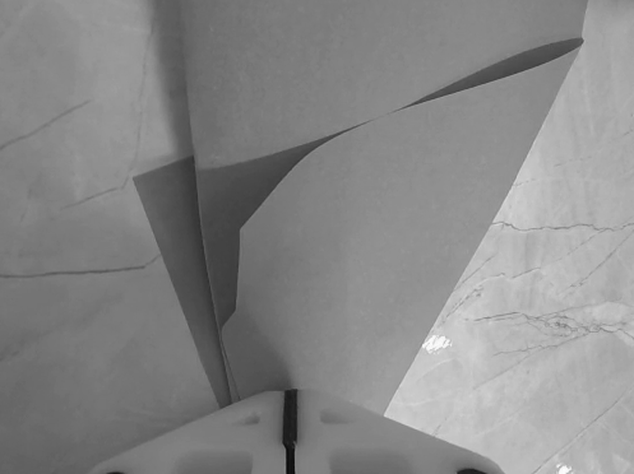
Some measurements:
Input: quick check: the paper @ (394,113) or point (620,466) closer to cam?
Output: The paper @ (394,113)
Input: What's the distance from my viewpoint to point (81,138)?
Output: 0.062 meters
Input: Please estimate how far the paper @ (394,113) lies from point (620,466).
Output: 0.201 meters
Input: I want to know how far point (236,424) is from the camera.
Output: 0.075 meters
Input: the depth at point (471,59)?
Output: 0.096 meters
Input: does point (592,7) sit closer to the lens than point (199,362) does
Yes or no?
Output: No
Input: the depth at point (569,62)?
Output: 0.117 meters
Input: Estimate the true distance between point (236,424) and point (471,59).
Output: 0.078 meters
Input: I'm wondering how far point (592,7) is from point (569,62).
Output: 0.015 meters
